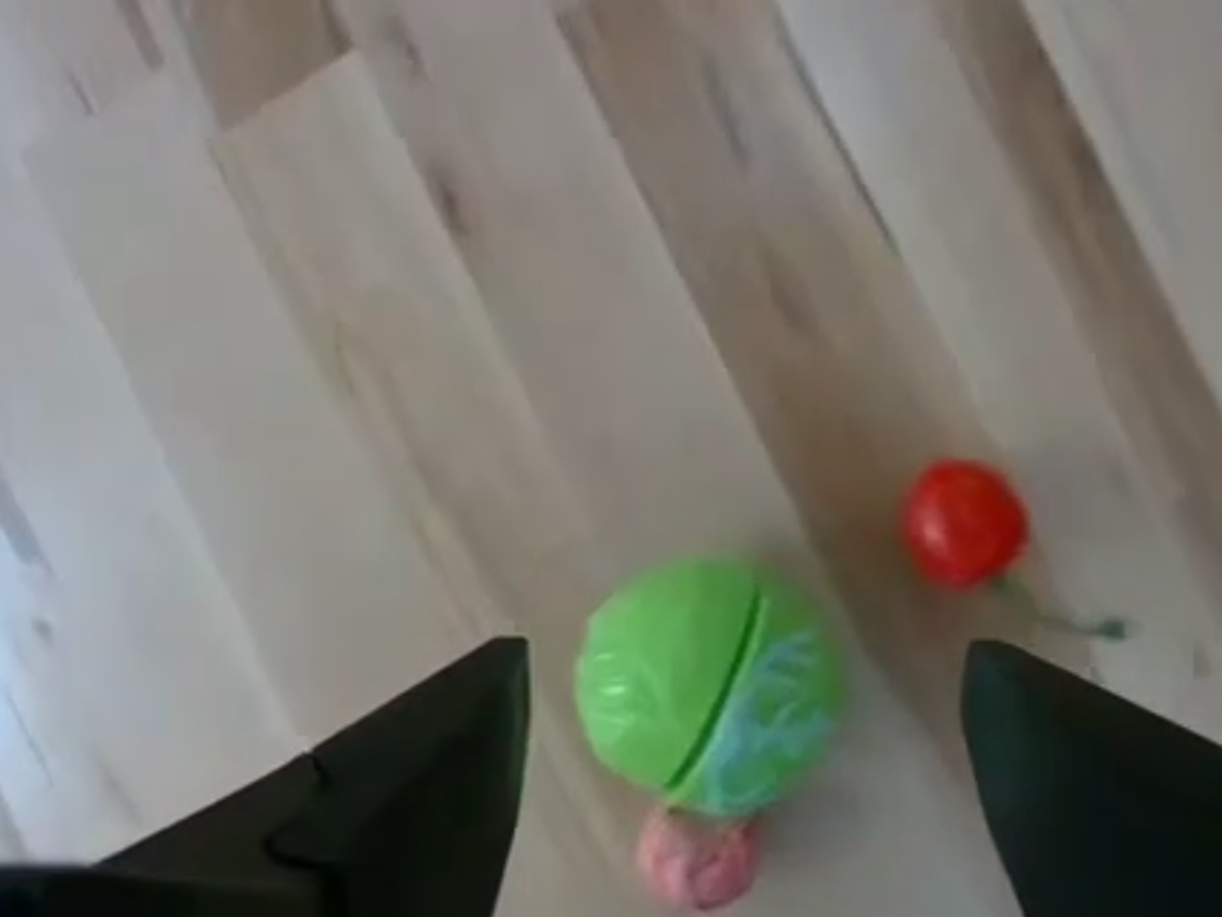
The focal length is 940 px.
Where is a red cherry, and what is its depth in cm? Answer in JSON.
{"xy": [967, 515], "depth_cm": 17.9}
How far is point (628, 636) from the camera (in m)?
0.17
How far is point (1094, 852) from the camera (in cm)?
8.1
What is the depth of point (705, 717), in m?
0.17
